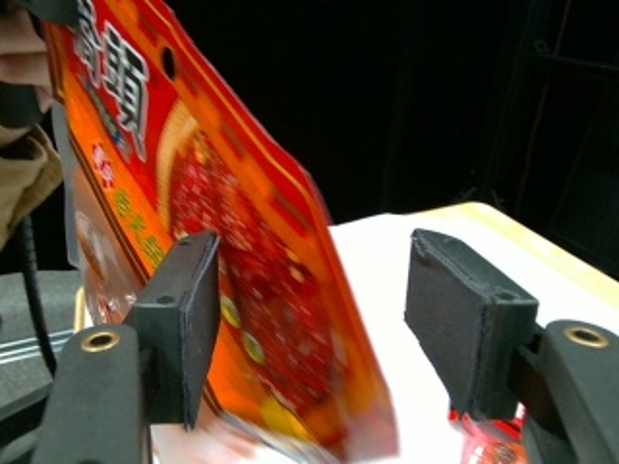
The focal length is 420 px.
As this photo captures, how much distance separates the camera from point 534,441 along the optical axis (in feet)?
0.232

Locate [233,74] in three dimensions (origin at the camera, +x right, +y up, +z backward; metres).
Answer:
(-0.213, 0.438, -1.152)

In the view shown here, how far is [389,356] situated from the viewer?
378 millimetres

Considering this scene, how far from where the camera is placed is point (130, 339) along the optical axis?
64 mm

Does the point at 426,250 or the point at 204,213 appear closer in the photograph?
the point at 426,250

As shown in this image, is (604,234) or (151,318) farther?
(604,234)

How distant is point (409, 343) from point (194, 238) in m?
0.325

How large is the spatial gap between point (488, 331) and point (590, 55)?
1.616 metres

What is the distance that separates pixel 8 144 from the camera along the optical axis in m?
0.268

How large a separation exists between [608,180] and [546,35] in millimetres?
508

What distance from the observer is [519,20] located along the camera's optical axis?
1273 millimetres

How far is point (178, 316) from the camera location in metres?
0.069

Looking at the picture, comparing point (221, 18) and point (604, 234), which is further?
point (604, 234)

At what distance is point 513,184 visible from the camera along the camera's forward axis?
152.4 centimetres

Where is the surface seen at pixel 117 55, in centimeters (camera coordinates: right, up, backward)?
(-6.1, 5.6, -12.9)

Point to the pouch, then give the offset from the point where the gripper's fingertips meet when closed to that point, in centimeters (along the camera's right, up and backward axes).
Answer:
(256, 281), offset (-1.6, -0.6, -0.9)

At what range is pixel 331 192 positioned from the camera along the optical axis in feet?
4.788

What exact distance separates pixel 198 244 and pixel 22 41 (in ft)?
0.605
